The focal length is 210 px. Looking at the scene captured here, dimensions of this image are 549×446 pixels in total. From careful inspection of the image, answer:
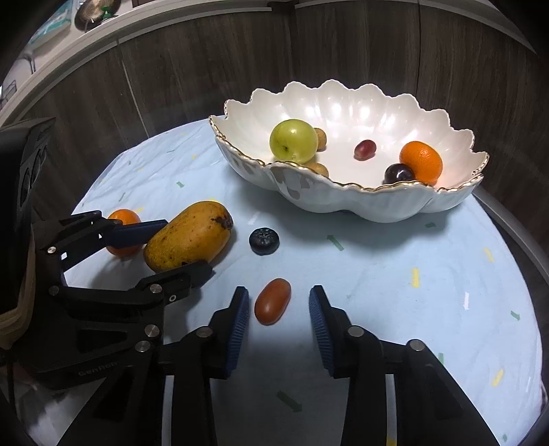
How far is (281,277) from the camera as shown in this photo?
140 millimetres

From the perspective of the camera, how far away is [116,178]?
0.873 feet

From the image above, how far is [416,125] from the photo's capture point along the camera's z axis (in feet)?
0.690

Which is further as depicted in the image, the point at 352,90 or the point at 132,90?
the point at 132,90

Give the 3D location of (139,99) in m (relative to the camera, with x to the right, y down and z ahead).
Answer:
(-0.315, -0.310, 0.329)

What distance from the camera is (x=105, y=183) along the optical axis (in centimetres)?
26.2

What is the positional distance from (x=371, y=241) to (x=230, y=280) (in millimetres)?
107

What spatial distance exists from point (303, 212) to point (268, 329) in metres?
0.100

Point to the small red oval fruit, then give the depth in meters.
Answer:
(272, 301), 0.117 meters

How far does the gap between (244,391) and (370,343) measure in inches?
2.93

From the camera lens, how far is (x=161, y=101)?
0.367 meters

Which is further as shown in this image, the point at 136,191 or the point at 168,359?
the point at 136,191

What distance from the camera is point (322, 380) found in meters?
0.093

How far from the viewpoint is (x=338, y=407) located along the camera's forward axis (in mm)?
81

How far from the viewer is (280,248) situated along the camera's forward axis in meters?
0.155

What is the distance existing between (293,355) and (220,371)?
2.13 inches

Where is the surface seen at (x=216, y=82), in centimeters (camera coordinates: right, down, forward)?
(-15.3, -38.5, 41.1)

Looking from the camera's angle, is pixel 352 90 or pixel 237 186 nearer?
pixel 237 186
